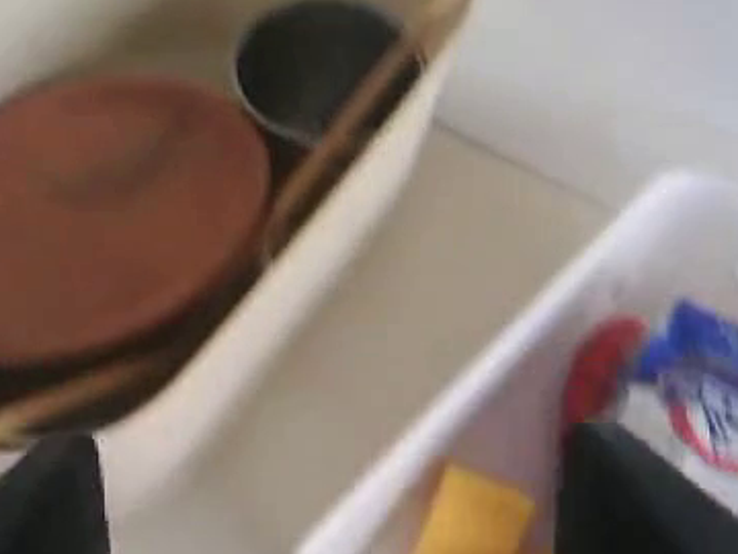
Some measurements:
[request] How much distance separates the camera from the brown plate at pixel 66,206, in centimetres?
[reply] 37 centimetres
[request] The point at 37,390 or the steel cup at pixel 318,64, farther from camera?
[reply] the steel cup at pixel 318,64
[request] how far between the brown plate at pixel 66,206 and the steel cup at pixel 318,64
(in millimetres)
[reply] 112 millimetres
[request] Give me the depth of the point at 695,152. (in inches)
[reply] 16 inches
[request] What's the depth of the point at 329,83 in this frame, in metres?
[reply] 0.40 metres
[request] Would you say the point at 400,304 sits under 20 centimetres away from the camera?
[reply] no
